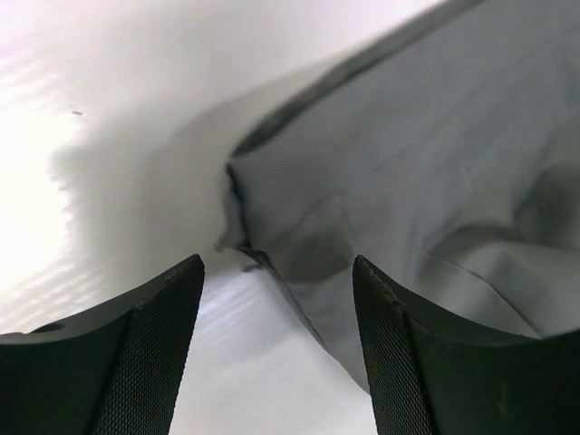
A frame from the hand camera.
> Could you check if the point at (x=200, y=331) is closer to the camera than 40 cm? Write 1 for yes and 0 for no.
1
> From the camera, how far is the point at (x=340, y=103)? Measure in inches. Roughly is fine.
It's roughly 6 in from the lens.
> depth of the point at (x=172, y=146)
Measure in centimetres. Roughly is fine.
That's 14 cm.
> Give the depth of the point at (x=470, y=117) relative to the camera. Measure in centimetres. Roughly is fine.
It's about 19 cm away.
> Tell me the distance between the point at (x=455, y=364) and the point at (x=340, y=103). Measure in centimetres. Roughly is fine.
I'd say 12 cm.
